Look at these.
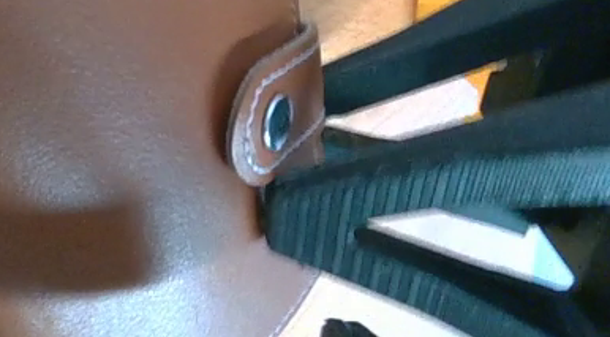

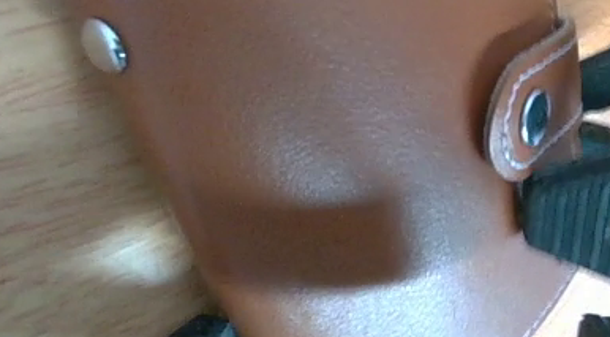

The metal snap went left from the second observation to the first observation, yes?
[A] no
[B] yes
B
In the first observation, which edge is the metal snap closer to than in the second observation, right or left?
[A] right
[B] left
B
